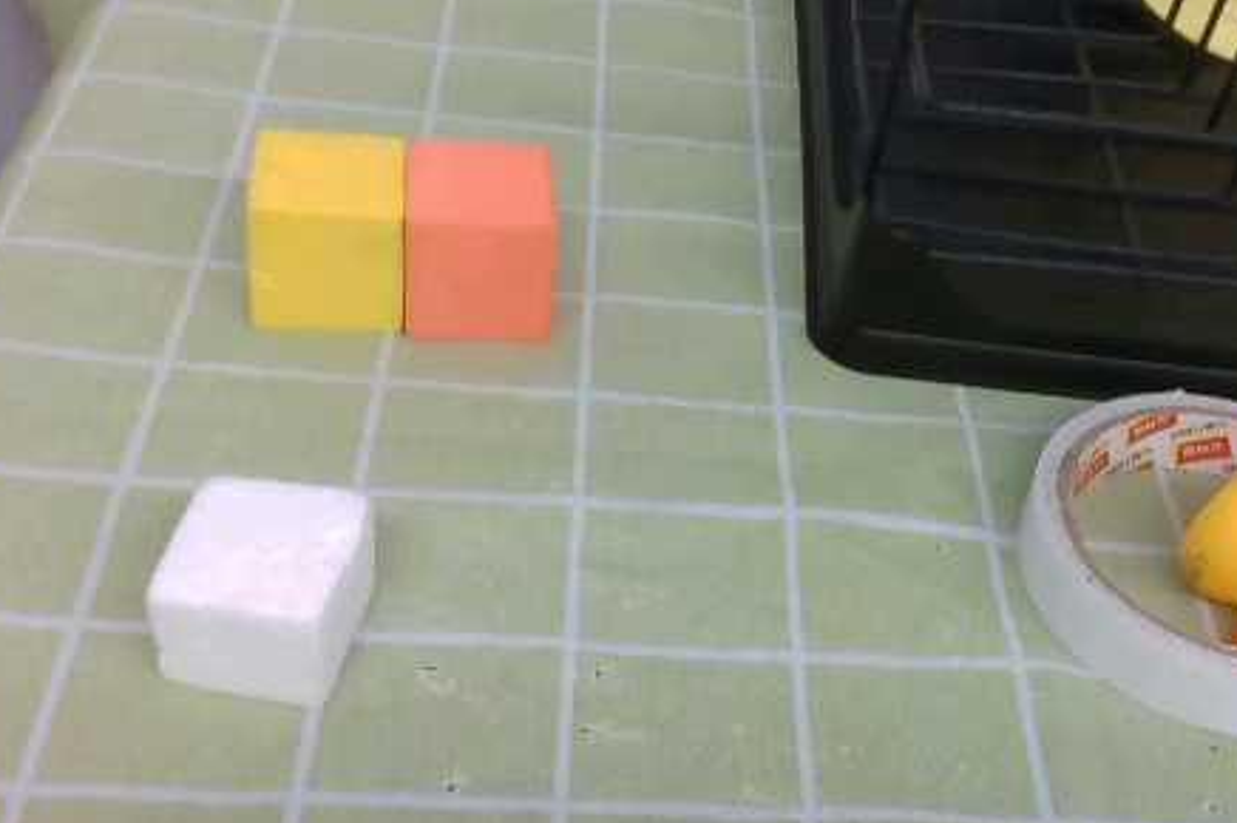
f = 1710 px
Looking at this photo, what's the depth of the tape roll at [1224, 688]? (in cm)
37.4 centimeters

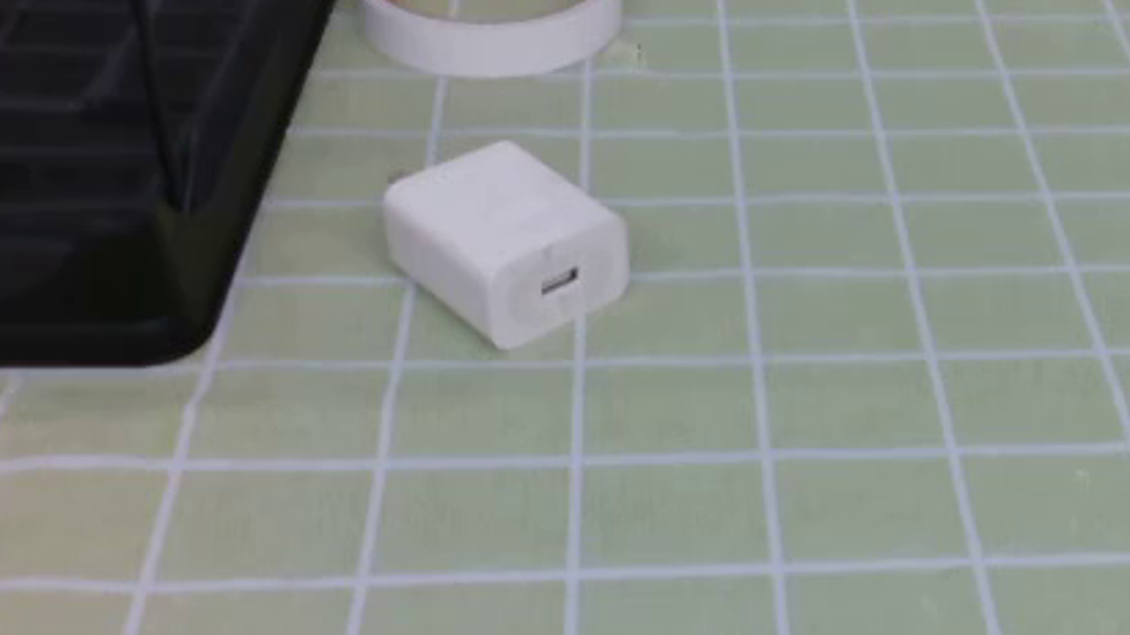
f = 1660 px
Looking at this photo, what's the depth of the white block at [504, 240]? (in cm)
45.4 centimeters

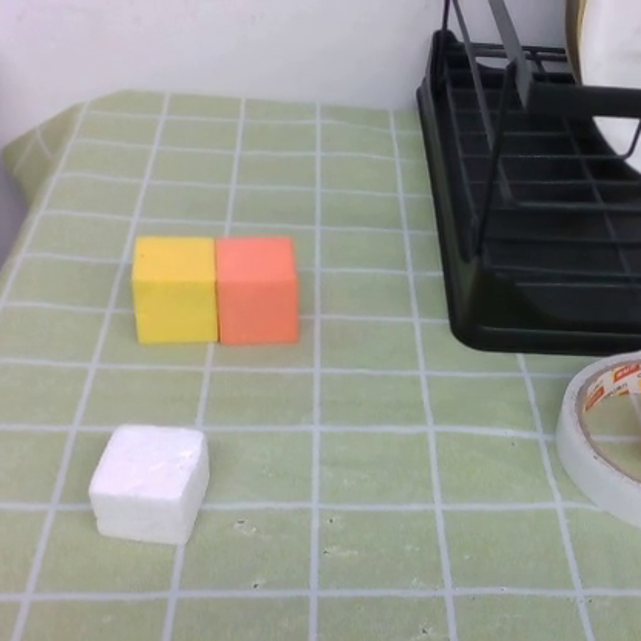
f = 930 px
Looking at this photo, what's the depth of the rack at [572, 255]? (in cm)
49.0 centimeters

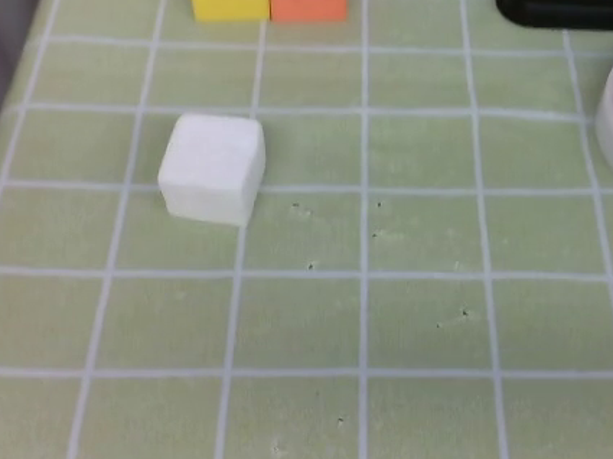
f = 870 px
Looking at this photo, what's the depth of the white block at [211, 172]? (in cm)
34.7 centimeters

